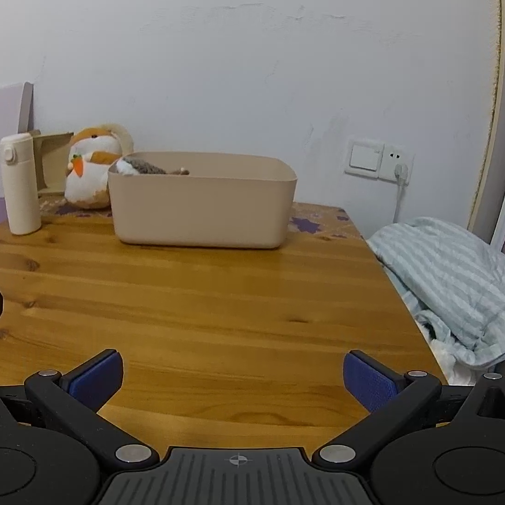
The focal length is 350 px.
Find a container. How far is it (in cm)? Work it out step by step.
Location: (230, 199)
Edges: (110, 196), (292, 202)
Span in pixels = √((292 − 110)² + (202 − 196)²) = 182 px
Actual span ≈ 27.5 cm
Depth = focal length × actual span ÷ span in pixels = 350 × 27.5 ÷ 182 = 52.9 cm
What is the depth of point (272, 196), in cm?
49.6
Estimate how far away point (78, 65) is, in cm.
66.7
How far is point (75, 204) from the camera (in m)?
0.648
